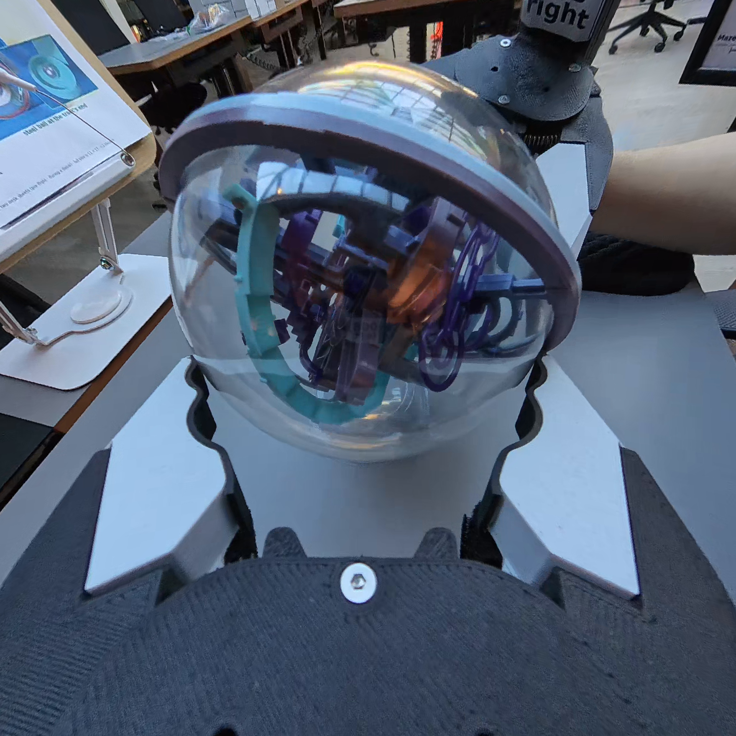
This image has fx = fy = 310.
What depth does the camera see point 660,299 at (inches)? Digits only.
12.0
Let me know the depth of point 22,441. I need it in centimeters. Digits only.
30.6
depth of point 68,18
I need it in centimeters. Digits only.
188.1
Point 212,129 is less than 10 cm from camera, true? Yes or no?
Yes
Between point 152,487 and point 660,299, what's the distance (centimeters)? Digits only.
42.2
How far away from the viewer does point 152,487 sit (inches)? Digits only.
2.7
